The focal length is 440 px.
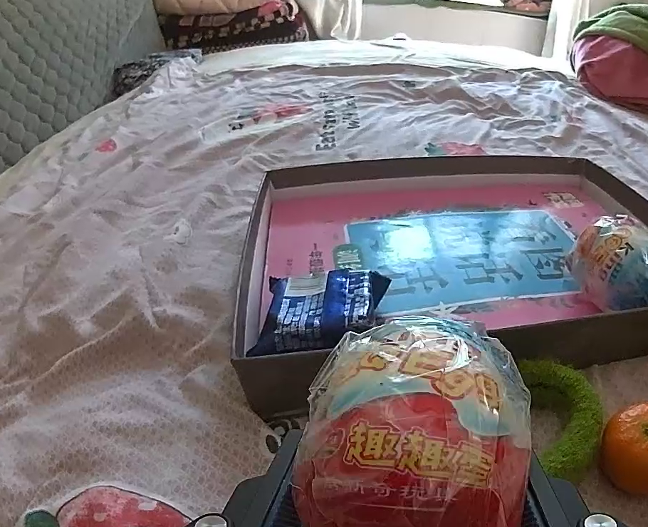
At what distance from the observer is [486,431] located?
7.4 cm

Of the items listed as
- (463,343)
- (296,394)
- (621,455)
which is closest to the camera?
(463,343)

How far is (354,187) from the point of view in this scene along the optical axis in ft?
1.24

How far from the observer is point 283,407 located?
0.627ft

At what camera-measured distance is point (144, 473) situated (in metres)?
0.16

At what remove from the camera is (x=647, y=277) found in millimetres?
181

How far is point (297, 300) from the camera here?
0.715 feet

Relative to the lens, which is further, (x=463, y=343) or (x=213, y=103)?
(x=213, y=103)

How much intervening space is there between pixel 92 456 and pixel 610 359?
0.856 feet

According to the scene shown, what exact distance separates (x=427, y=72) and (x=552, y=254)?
66.0cm

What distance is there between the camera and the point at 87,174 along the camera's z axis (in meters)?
0.48

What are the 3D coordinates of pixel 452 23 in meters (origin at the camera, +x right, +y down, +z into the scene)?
(0.766, -1.640, 2.558)

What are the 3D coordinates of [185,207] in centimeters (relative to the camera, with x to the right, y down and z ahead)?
(-12.2, -5.1, 37.1)

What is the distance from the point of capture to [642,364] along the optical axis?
0.19 meters

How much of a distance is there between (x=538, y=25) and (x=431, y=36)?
792 mm

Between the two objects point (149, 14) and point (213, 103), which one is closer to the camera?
point (213, 103)

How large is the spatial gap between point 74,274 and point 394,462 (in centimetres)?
30.4

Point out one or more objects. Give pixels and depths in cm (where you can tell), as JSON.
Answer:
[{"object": "shallow grey box", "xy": [493, 167], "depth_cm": 37.5}, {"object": "green fuzzy ring", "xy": [571, 416]}, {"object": "blue wrapped egg", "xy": [621, 266], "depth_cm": 19.1}, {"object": "blue snack packet", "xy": [322, 309], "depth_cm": 20.7}]
